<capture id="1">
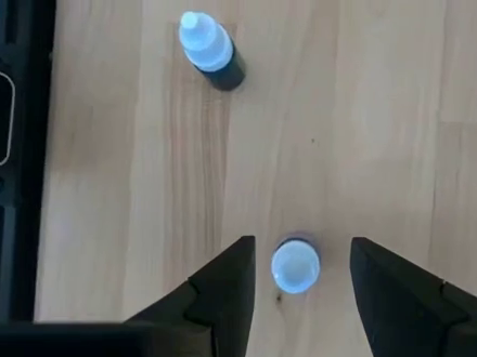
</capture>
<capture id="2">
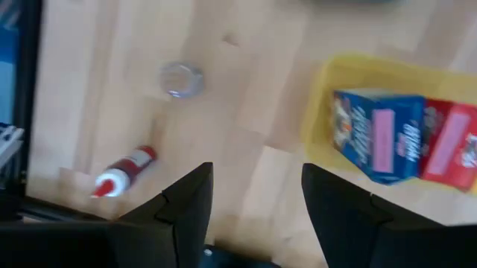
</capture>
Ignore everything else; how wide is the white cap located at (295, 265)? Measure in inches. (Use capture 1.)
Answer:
~0.7 inches
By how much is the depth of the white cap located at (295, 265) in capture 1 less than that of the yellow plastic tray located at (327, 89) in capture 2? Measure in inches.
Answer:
7.7 inches
